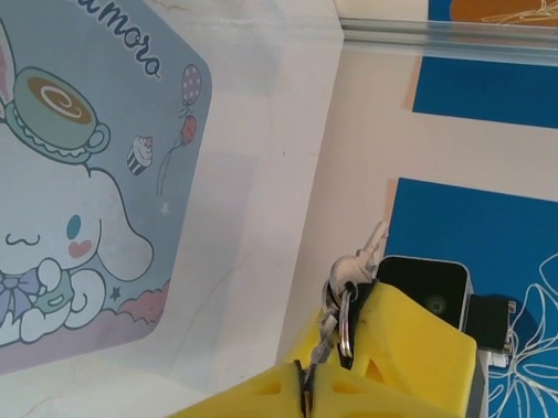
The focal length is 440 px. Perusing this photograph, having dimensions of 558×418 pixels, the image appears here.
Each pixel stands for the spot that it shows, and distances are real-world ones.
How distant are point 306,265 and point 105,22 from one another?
1.946 feet

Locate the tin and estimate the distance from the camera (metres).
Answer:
(48, 193), 0.133 metres

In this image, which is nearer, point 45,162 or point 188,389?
point 45,162

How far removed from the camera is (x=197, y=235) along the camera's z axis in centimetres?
37.1

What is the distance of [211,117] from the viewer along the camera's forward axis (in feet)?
1.19

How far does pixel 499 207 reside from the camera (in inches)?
25.26

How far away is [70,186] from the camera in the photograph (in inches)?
5.53

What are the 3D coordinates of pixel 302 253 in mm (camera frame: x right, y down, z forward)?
(39, 73, 713)

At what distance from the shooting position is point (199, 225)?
0.37 metres

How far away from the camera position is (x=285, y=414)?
6.8cm

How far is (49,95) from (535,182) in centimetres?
67.7

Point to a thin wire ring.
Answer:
(344, 333)

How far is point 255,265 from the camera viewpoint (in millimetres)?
511

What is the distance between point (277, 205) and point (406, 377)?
457 millimetres

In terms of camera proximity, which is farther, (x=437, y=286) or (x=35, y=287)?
(x=437, y=286)

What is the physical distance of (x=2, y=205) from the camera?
0.394ft

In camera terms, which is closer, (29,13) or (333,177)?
(29,13)

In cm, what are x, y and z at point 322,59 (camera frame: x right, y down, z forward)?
(6.2, -21.2, 61.9)

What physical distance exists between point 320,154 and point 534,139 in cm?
33.0
